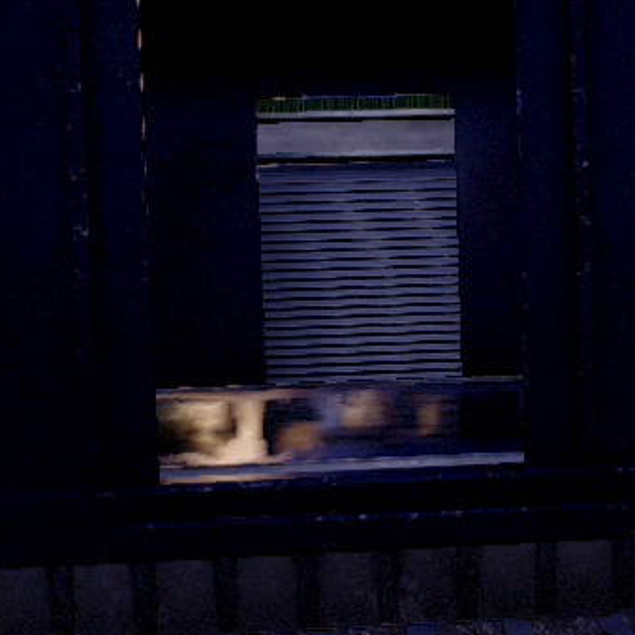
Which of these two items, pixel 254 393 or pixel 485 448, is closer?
pixel 485 448

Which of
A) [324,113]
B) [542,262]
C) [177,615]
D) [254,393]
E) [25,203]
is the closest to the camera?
[542,262]

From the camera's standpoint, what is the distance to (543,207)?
3.12 m

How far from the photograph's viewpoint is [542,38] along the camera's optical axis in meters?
3.05

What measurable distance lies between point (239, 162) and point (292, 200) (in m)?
2.45

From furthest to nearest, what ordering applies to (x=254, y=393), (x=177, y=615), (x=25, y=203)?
(x=254, y=393), (x=177, y=615), (x=25, y=203)

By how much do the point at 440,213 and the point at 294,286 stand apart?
2.35 meters

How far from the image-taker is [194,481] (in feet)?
11.6

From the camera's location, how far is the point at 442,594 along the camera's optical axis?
11.5ft

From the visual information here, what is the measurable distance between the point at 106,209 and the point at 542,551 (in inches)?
122

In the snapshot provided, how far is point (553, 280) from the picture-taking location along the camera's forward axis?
314cm

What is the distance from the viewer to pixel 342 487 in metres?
3.34

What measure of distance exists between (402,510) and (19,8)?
10.9ft

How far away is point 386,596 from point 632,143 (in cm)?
292

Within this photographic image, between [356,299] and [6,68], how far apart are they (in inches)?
227

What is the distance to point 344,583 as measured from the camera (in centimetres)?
358

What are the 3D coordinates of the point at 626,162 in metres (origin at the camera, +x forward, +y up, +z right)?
(3.04, 0.85, 1.70)

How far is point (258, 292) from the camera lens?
6307 millimetres

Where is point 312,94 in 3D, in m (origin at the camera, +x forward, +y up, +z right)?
(6.08, 2.27, -0.01)

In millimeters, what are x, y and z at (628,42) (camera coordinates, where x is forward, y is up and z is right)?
(2989, 1505, 1701)

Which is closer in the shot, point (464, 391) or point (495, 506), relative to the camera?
point (495, 506)

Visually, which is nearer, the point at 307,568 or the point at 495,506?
the point at 495,506

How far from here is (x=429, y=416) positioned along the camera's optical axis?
4.64 m
